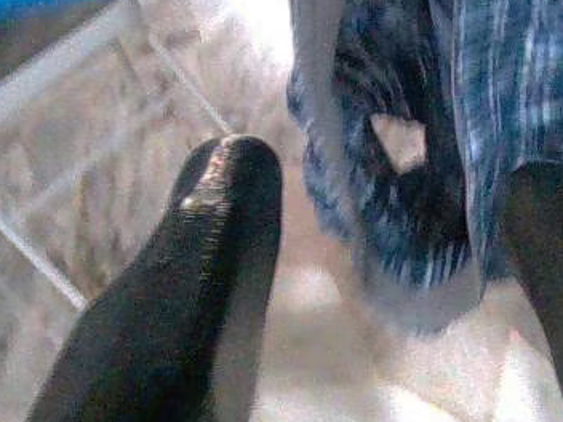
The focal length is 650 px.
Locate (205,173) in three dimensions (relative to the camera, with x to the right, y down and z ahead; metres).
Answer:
(-0.010, -0.005, 0.086)

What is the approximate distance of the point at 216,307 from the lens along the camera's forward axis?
65mm

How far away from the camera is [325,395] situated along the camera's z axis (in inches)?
36.08

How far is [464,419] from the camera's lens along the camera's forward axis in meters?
0.830

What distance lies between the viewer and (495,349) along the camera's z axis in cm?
86.9

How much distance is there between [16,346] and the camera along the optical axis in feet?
3.857

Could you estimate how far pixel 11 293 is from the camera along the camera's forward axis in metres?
1.271

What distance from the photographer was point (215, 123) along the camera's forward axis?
1.398 metres

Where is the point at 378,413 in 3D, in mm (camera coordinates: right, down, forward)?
(129, 265, 876)

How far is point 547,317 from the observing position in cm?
8.5

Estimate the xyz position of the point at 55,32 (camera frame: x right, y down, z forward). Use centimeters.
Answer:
(-34.0, -27.1, 100.2)

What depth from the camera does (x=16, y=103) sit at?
97.7cm
